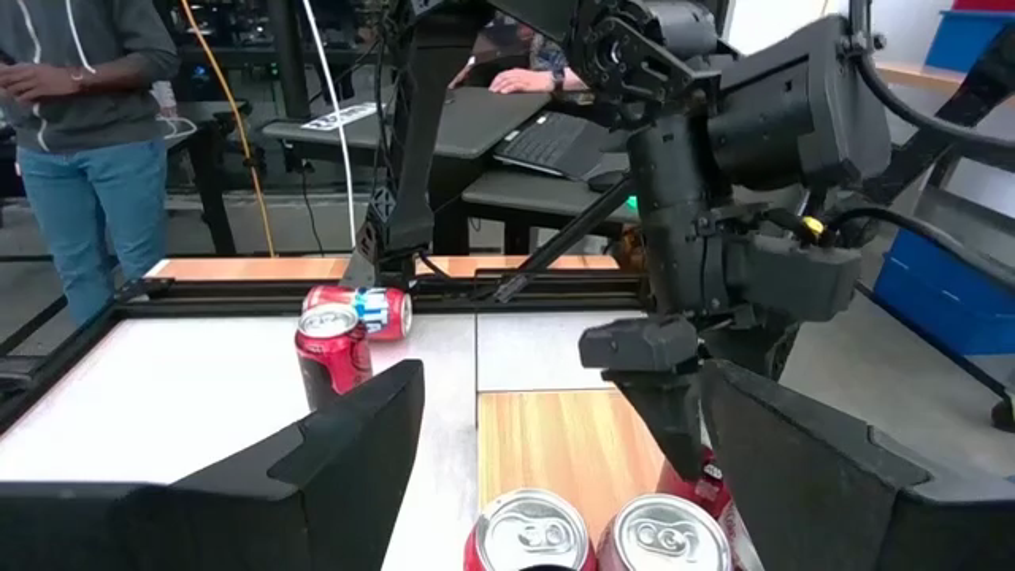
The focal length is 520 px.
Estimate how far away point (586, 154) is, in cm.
110.5
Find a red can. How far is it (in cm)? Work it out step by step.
Position in the image: (333, 349)
Edges: (300, 361), (367, 346)
Apparent size = sqrt((367 - 300)^2 + (361 - 346)^2) = 69 px
Physical size: about 5.9 cm
Distance = focal length * physical size / apparent size = 520 * 5.9 / 69 = 44.5 cm
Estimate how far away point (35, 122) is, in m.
1.348
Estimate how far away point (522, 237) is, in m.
0.976
